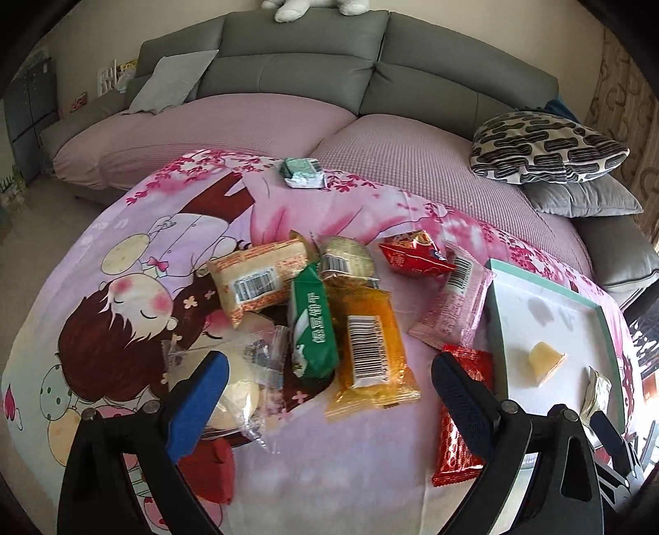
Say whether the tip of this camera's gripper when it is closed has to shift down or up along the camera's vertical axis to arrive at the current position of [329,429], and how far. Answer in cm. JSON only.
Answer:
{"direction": "down", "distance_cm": 7.2}

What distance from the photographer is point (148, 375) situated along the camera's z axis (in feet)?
0.531

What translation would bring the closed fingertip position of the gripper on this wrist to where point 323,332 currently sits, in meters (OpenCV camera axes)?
(-0.003, -0.002, 0.038)

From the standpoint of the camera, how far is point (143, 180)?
0.990ft

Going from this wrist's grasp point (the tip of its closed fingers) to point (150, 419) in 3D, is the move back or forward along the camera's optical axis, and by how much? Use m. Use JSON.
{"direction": "back", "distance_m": 0.074}

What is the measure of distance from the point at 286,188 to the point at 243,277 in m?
0.184

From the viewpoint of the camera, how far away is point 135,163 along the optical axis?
1.632 feet

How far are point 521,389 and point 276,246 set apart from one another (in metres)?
0.278

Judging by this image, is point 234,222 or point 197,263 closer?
point 197,263

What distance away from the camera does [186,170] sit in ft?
1.091

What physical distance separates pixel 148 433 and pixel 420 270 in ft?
0.769

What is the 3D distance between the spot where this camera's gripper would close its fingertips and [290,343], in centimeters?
5.3

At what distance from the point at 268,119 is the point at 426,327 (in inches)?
24.99

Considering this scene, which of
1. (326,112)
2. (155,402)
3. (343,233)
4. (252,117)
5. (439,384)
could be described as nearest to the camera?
(155,402)

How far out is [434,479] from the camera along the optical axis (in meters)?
0.136

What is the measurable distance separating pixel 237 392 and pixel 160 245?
19.0 cm

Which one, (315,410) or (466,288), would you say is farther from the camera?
(466,288)

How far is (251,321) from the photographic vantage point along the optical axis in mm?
210

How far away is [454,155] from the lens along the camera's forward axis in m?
0.481

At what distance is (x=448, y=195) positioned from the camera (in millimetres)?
395

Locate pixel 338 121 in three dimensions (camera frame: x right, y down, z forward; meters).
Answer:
(0.032, -0.506, 0.672)

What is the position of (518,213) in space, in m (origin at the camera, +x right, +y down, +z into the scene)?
(0.379, -0.139, 0.386)

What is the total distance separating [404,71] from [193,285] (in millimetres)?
968

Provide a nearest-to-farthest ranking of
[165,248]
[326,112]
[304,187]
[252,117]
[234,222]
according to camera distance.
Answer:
[165,248] → [234,222] → [304,187] → [252,117] → [326,112]

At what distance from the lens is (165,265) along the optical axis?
21.9 cm

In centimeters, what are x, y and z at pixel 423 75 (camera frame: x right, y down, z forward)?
(34.2, -75.2, 63.6)

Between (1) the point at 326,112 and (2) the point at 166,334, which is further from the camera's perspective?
(1) the point at 326,112
